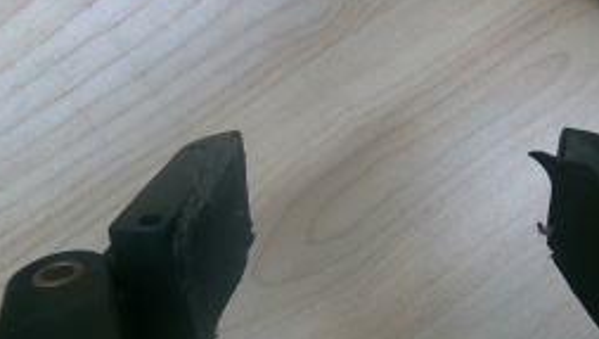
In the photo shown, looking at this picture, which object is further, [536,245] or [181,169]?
[536,245]

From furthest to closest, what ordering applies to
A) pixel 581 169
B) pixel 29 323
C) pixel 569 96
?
1. pixel 569 96
2. pixel 581 169
3. pixel 29 323

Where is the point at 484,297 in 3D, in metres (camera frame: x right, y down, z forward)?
(0.062, 0.043, 0.164)

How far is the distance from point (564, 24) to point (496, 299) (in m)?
0.095

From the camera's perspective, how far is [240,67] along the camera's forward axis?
0.169 m

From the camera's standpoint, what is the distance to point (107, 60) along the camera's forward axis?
0.171 meters

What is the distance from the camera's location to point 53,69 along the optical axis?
17.2 centimetres

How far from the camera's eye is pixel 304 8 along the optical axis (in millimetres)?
167

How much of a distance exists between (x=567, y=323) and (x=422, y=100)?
0.294 ft

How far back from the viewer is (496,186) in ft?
0.537

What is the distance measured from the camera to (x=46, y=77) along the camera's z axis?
172 millimetres

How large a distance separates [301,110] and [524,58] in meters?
0.076

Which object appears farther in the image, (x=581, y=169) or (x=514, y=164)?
(x=514, y=164)

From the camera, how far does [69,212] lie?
171 millimetres

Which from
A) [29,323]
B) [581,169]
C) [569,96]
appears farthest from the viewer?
[569,96]

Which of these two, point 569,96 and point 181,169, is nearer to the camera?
point 181,169

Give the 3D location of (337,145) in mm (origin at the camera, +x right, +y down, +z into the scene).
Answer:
(13, -8, 167)

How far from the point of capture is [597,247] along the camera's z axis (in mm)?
84

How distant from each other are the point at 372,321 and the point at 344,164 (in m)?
0.052

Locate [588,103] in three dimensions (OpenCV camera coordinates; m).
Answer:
(0.097, -0.022, 0.162)

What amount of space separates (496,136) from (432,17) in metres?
0.044

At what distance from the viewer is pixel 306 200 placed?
0.549 ft

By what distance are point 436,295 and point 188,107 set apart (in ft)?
0.330
